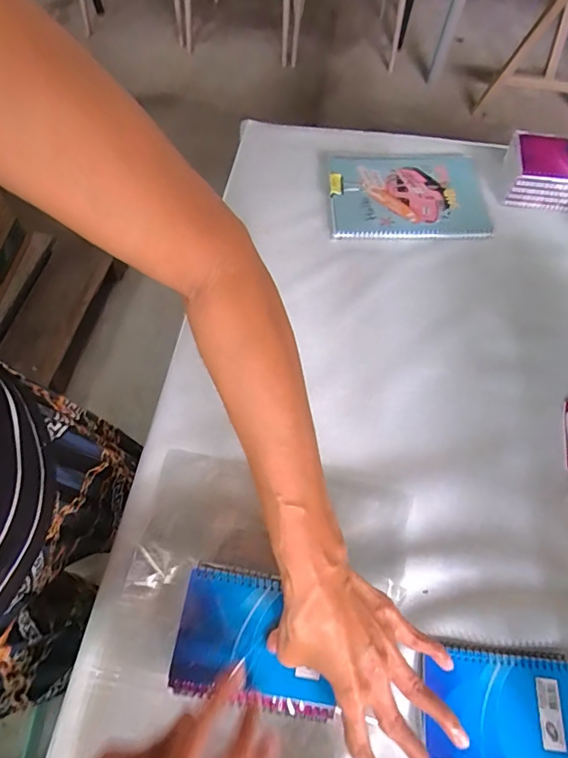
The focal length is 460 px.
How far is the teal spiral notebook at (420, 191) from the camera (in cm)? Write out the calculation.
Edge pixels: (328, 199), (483, 196)
Real size ~ 22.1 cm
Size in the image = sqrt((483 - 328)**2 + (199 - 196)**2) = 155 px
Depth = focal length * real size / size in the image = 460 * 22.1 / 155 = 65.6 cm
